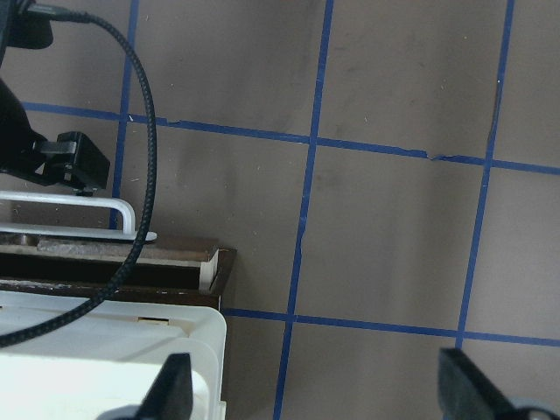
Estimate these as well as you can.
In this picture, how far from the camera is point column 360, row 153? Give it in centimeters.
about 53.4 cm
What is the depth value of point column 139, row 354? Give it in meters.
about 0.237 m
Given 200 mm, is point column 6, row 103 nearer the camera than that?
no
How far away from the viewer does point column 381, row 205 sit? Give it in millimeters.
about 541 mm
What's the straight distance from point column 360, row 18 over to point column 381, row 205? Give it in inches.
about 9.5 in
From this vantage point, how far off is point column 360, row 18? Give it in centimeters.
about 51.9 cm
